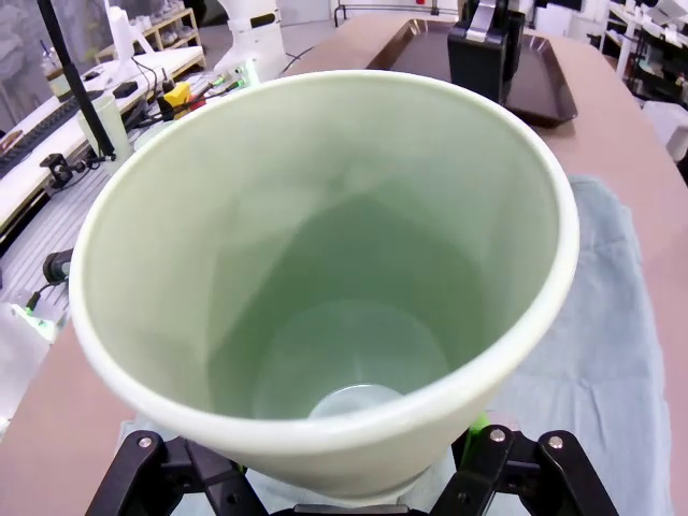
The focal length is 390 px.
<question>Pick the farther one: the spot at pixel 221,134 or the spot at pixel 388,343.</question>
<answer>The spot at pixel 388,343.</answer>
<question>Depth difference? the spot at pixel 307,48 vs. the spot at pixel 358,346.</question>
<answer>296.8 cm.</answer>
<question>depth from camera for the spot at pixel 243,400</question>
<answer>13.0 cm.</answer>
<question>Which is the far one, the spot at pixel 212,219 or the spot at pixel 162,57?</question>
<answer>The spot at pixel 162,57.</answer>
